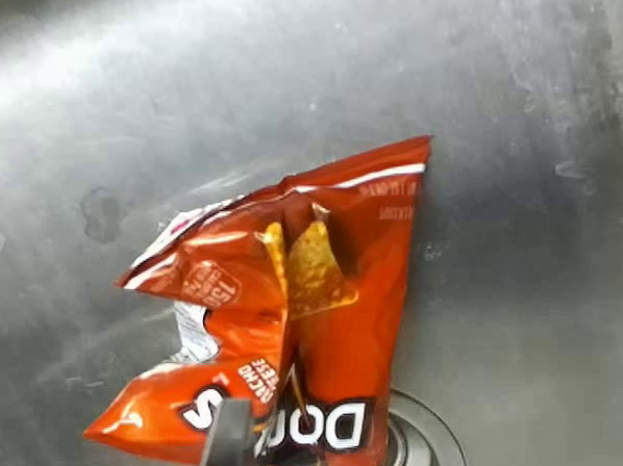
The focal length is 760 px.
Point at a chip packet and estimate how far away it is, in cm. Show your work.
Position in the image: (273, 264)
Edges: (124, 274), (400, 314)
Apparent size = √((400 - 124)² + (314 - 274)²) = 279 px
Real size ≈ 11.0 cm
Distance = focal length × real size / apparent size = 760 × 11.0 / 279 = 30.0 cm
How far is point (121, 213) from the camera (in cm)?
33.0
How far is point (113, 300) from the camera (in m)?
0.347
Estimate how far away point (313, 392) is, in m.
0.309
